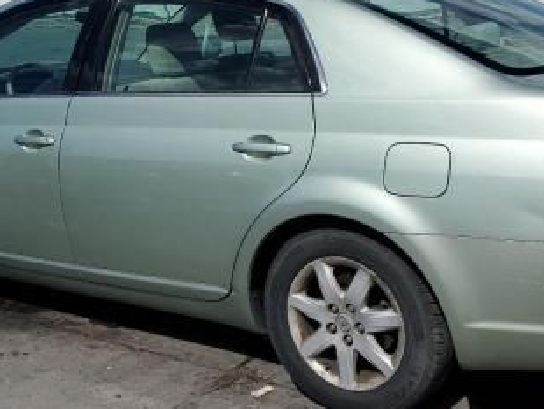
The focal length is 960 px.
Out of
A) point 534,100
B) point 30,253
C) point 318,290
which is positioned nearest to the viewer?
point 534,100

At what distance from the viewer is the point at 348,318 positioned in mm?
3417

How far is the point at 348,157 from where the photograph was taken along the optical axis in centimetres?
327

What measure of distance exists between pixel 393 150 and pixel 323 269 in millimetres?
521

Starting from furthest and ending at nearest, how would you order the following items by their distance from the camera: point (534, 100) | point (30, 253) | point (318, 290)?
point (30, 253), point (318, 290), point (534, 100)

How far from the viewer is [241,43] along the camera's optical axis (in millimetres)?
3731

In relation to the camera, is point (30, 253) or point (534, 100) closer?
point (534, 100)

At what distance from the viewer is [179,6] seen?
3.93 meters

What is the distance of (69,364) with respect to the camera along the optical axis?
164 inches

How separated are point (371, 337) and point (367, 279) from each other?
0.22m

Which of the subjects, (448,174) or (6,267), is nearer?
(448,174)

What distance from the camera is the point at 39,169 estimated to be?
4183 millimetres

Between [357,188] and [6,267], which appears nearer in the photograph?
[357,188]

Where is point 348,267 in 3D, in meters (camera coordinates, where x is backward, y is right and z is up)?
(-3.41, 0.27, -0.22)

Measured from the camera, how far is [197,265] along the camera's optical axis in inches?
148

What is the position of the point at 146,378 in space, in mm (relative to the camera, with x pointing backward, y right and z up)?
(-3969, -512, -710)

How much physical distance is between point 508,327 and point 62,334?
89.9 inches

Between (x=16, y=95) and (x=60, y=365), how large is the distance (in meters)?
1.22

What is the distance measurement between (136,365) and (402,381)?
1292 mm

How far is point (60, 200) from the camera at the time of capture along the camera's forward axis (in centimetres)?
413

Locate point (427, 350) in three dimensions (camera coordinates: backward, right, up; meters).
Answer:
(-3.24, 0.52, -0.49)

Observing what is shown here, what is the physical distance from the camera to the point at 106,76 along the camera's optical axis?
160 inches

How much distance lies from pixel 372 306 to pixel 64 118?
160 cm
